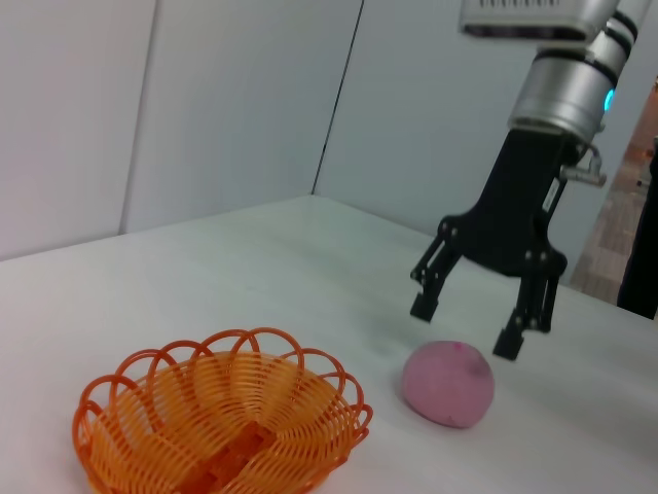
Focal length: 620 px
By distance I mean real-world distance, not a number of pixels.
The estimated distance from the spot at (470, 278) to the spot at (246, 290) is 305 mm.
In camera coordinates, the spot at (246, 55) has a depth of 657 mm.
Out of the spot at (299, 460) and the spot at (246, 290), the one further from the camera is the spot at (246, 290).
In camera coordinates, the spot at (343, 126) has a depth of 893 mm.
The spot at (470, 278) sits deeper in the scene than the spot at (365, 385), by 290 mm.
Relative to the camera, the spot at (220, 127) sits at a depth of 661 mm.
The distance from the spot at (246, 55) to the spot at (365, 385) is 384 mm.
